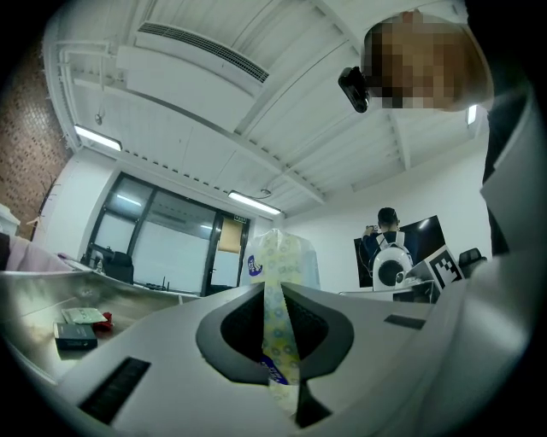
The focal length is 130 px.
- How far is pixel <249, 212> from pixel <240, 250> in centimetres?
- 111 centimeters
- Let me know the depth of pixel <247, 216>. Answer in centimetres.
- 372 centimeters
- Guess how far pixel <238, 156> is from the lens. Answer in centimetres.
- 209 centimeters
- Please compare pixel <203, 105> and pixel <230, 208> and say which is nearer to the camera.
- pixel <203, 105>
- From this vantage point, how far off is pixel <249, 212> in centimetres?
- 362 centimeters
